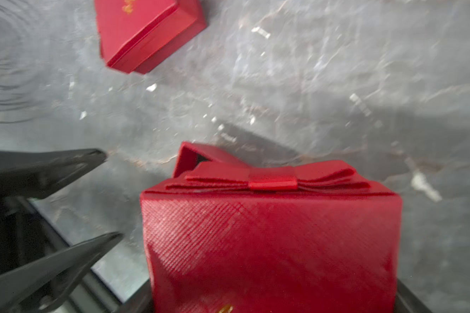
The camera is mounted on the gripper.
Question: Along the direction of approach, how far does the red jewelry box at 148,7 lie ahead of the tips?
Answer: Measured along the approach axis, the fingertips are short of the red jewelry box at 148,7 by 129mm.

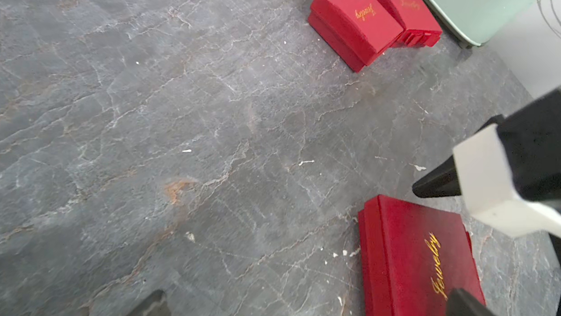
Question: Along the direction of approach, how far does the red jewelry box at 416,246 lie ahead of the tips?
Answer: Measured along the approach axis, the fingertips are short of the red jewelry box at 416,246 by 92mm.

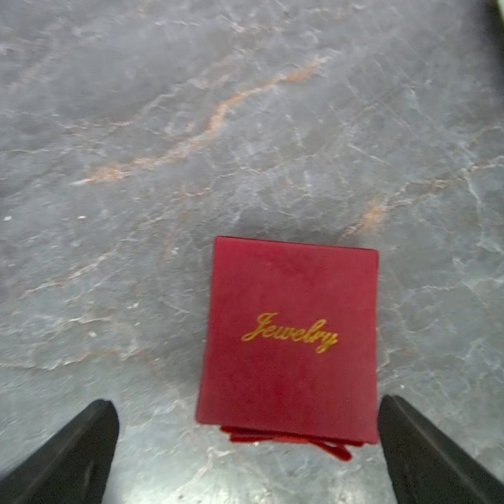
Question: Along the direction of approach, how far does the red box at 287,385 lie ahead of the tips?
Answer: Measured along the approach axis, the fingertips are short of the red box at 287,385 by 29mm.

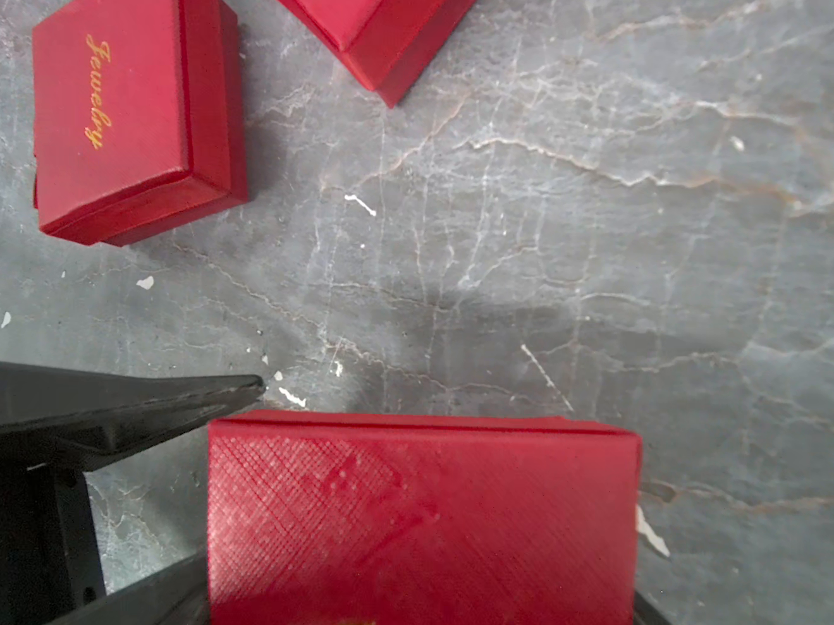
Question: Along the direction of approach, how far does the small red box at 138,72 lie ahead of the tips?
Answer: Measured along the approach axis, the fingertips are short of the small red box at 138,72 by 118mm.

